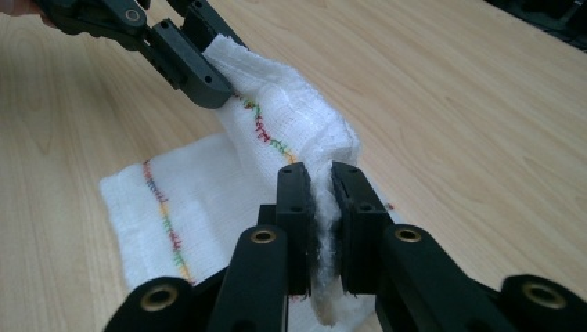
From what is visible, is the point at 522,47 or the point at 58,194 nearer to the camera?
the point at 58,194

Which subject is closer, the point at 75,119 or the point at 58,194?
the point at 58,194

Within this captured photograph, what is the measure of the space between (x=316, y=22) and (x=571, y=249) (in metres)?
0.285

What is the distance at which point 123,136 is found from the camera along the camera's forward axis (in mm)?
218

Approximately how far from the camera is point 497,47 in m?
0.310

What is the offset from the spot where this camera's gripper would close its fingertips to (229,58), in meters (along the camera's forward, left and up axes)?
(0.007, 0.034, 0.049)

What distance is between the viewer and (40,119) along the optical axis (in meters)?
0.224

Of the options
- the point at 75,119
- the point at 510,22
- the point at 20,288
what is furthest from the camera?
the point at 510,22

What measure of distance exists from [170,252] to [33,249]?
0.250 feet

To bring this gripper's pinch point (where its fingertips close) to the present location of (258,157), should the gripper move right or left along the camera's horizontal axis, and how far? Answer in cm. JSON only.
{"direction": "left", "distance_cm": 2.2}

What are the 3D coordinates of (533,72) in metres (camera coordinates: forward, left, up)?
(0.287, -0.232, 0.090)

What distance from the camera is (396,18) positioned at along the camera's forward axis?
1.090ft

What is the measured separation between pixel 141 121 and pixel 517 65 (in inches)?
13.62

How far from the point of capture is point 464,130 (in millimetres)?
237

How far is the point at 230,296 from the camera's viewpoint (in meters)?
0.050

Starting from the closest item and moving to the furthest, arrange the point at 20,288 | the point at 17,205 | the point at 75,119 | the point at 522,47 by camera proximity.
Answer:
the point at 20,288
the point at 17,205
the point at 75,119
the point at 522,47

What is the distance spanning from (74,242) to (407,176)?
8.34 inches

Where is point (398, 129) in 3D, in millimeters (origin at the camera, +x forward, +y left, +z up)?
(234, -82, 28)

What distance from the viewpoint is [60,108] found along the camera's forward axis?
0.231 meters

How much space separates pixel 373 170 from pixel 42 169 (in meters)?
0.223

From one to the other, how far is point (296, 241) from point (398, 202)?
143mm

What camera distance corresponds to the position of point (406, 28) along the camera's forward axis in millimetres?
322

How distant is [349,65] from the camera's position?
0.278 m

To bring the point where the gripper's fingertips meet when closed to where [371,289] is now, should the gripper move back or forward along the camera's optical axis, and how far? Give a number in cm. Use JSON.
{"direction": "back", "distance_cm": 3.8}

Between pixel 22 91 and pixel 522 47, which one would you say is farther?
pixel 522 47

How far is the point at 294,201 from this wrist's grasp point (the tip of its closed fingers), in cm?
3.8

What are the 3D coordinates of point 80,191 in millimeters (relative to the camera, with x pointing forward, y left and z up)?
(190, 135, -16)
